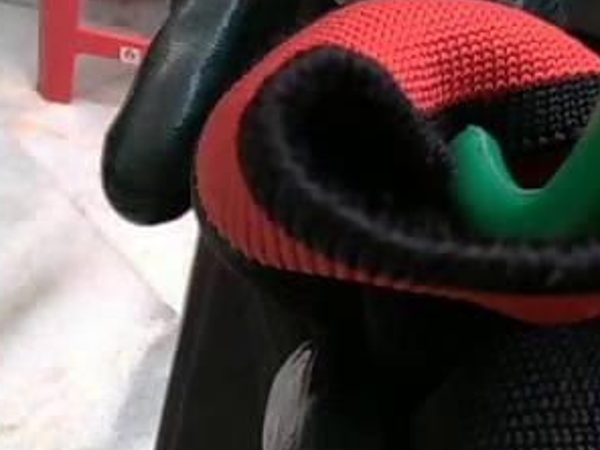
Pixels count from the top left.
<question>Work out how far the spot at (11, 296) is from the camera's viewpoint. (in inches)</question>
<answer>41.7 inches</answer>
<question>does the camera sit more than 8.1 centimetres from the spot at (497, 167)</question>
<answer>no</answer>
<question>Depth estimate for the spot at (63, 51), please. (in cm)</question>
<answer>123.7 centimetres</answer>
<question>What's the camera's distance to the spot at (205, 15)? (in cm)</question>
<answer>10.5 centimetres</answer>
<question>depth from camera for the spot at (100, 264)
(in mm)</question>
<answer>1119 millimetres</answer>
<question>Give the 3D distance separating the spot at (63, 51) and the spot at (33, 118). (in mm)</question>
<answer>115 millimetres</answer>
